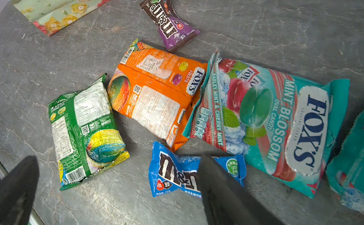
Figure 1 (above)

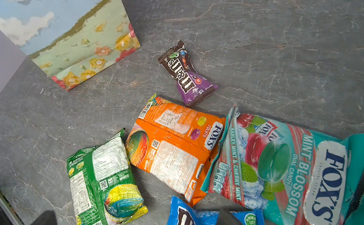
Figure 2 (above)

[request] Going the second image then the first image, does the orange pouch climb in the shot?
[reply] yes
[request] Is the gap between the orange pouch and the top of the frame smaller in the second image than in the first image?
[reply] no
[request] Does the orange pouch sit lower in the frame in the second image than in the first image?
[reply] yes
